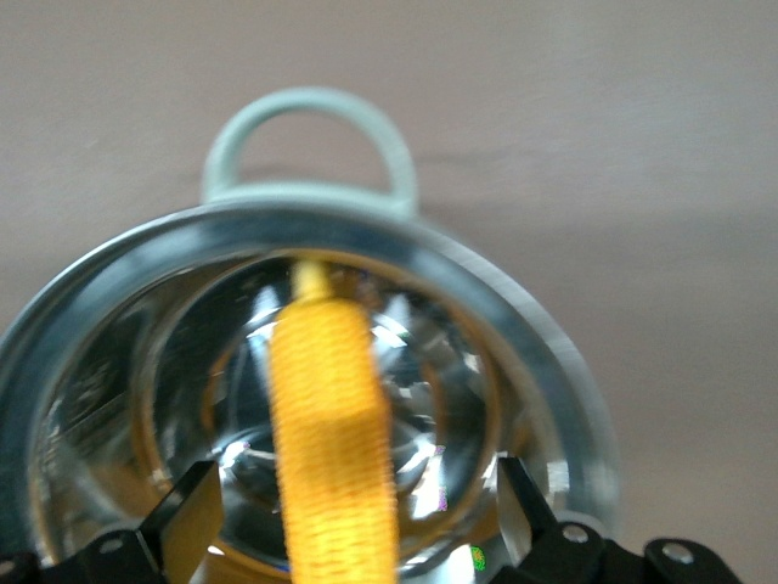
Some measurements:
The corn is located 1.0 inches from the end effector's fingertips.
